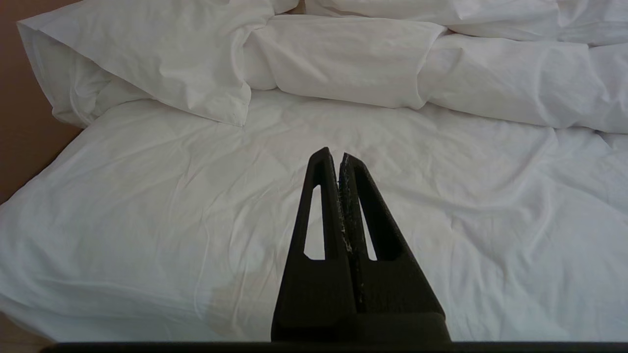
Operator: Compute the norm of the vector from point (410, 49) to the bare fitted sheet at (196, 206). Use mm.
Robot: About 453 mm.
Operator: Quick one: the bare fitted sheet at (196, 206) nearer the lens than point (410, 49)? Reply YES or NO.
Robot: YES
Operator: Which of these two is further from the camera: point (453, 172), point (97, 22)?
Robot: I think point (97, 22).
